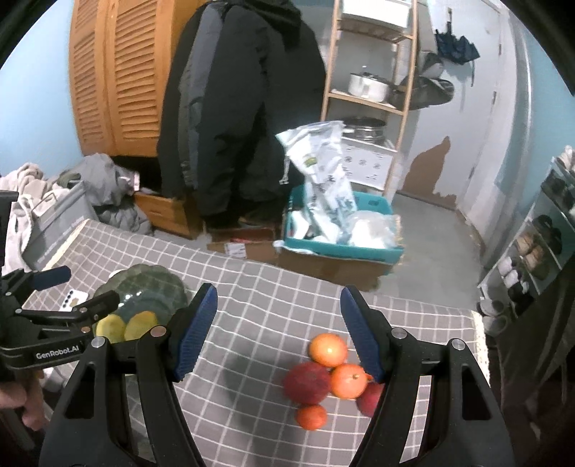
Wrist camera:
Distance of the surface at (313, 371) relative to the surface at (142, 279)?
Approximately 14.3 inches
Please determine how far apart the surface at (263, 162) and the surface at (423, 246) are.
Approximately 42.4 inches
Find which of the surface at (456, 162) and the surface at (263, 162) lies farther from the camera.
The surface at (456, 162)
